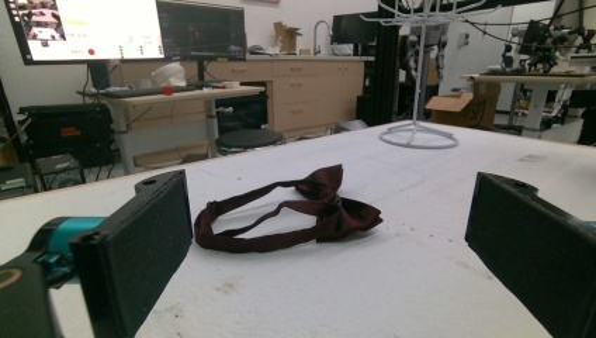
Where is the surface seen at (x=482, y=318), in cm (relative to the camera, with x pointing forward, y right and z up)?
(17.1, 10.4, -8.5)

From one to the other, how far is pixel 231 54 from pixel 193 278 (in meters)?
1.998

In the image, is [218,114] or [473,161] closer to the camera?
[473,161]

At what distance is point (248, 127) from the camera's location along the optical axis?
289.6cm

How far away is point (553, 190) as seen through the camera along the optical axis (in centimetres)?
33.9

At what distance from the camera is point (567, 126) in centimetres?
214.7

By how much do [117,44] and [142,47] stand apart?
0.397 feet

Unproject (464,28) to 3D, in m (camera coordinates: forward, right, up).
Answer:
(3.529, 1.939, 1.632)

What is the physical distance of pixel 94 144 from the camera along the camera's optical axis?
229.5 cm

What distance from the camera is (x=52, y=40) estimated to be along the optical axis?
4.266 feet

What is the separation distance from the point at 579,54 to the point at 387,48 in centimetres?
100.9

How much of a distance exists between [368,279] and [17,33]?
5.471 feet

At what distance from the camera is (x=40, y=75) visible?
228.1 cm

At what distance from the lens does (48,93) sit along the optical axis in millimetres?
2322

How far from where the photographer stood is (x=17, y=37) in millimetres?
1220

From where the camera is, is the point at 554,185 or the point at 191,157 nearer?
the point at 554,185

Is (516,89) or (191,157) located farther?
(516,89)
